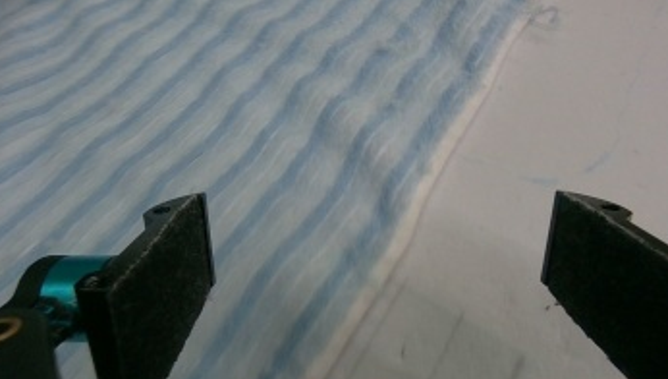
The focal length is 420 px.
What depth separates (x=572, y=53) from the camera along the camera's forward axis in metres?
0.19

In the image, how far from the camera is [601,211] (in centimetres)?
8.2

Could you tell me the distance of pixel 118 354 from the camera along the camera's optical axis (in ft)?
0.20

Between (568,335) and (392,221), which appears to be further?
(392,221)

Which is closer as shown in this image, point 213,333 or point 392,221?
point 213,333

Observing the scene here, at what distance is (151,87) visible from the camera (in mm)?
187

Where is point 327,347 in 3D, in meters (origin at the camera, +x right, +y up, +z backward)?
(-0.002, -0.046, -0.122)

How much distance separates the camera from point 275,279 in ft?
0.44

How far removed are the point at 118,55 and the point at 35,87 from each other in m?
0.04

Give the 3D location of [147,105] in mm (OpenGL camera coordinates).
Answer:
(-80, 36, -180)

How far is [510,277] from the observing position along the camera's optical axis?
0.13 m

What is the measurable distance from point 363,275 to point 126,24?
0.18 meters

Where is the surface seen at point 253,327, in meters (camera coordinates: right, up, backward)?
(-0.024, -0.042, -0.125)

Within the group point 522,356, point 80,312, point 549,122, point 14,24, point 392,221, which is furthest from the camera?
point 14,24

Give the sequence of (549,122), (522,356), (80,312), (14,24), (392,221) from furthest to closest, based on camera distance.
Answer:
1. (14,24)
2. (549,122)
3. (392,221)
4. (522,356)
5. (80,312)

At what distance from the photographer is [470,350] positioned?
12.1 cm

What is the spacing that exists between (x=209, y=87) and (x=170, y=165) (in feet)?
0.14

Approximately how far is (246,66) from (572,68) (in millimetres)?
146

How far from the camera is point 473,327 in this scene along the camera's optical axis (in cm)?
12.4

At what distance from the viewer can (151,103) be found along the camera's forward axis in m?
0.18

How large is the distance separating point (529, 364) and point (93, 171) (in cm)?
16.4

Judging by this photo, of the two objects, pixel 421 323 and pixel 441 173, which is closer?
pixel 421 323

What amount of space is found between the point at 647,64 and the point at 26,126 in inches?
10.64
